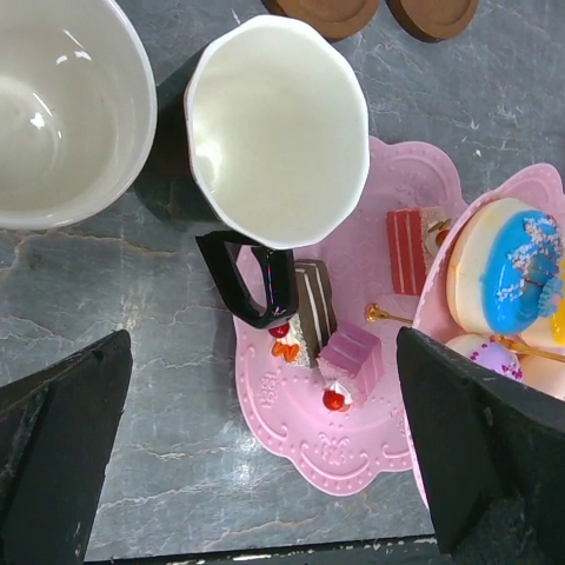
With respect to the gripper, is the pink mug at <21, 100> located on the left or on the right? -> Left.
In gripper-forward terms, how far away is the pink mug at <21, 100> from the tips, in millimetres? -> 123 mm.
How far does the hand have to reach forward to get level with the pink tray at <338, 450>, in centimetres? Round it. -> 5 cm.
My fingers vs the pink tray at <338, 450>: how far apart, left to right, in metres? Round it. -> Right: 0.05 m.
